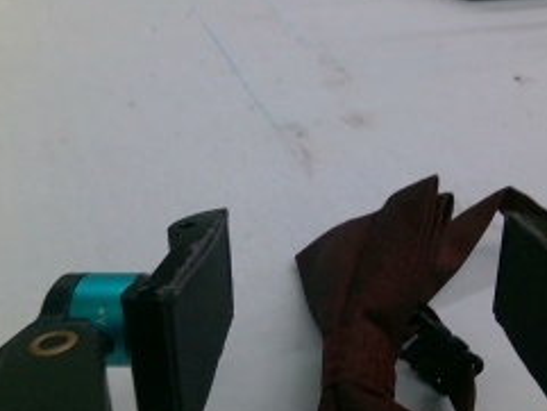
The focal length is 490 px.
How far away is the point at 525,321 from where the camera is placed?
0.089 metres

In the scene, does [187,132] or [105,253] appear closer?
[105,253]

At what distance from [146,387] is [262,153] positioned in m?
0.166

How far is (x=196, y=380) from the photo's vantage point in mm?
81

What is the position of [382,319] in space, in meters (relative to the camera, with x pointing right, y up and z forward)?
(0.032, -0.033, 0.140)

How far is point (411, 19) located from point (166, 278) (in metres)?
0.349

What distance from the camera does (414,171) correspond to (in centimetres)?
22.7

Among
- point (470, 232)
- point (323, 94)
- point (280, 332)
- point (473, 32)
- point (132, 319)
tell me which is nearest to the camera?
point (132, 319)

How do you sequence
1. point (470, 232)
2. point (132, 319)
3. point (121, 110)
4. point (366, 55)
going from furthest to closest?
point (366, 55), point (121, 110), point (470, 232), point (132, 319)

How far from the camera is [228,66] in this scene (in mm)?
292

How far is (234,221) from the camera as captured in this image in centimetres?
19.7

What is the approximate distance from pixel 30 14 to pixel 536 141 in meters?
0.313

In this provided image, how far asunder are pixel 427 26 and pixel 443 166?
174 mm

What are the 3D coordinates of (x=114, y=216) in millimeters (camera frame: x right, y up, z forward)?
(-61, -5, 196)

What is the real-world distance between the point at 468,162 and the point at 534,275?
16.0 cm

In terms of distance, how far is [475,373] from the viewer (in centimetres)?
14.6

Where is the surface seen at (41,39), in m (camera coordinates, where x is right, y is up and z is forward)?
(-0.134, 0.096, 0.302)

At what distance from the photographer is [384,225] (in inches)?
6.50

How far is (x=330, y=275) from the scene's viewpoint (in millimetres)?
162

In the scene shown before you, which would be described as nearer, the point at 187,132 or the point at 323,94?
the point at 187,132

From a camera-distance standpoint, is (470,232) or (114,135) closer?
(470,232)

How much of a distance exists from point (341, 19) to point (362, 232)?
0.781 ft

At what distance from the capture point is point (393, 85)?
28.8 centimetres
